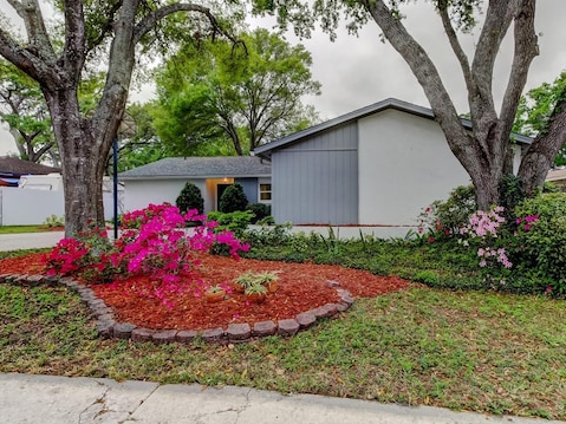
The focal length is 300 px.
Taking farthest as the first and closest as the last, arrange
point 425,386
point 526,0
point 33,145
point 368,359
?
point 33,145 → point 526,0 → point 368,359 → point 425,386

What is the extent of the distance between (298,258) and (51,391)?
4.21 metres

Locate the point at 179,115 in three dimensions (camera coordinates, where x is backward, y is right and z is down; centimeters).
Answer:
(-1796, -578, -555)

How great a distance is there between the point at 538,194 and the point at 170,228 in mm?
6061

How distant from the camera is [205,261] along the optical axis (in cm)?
603

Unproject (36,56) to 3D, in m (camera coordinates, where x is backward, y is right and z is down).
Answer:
(-5.15, -3.79, -2.44)

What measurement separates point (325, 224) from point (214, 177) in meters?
7.33

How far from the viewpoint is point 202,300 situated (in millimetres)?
3607

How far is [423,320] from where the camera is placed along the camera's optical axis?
319 centimetres

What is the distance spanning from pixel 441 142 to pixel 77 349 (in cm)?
879

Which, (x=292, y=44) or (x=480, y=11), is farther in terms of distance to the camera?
(x=292, y=44)

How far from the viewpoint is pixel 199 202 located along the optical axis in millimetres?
14181

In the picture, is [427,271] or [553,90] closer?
[427,271]

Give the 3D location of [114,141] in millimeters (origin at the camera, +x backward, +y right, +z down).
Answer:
(-6065, -3104, -1340)

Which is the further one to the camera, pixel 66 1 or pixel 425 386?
pixel 66 1

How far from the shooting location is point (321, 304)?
3507 millimetres

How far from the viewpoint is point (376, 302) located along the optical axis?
3747mm

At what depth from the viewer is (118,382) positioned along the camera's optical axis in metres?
2.41

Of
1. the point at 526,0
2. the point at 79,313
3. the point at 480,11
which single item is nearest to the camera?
the point at 79,313

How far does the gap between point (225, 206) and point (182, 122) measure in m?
7.77

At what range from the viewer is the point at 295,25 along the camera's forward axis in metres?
8.17

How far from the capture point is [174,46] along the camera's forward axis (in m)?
9.25

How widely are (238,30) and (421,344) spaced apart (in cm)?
979
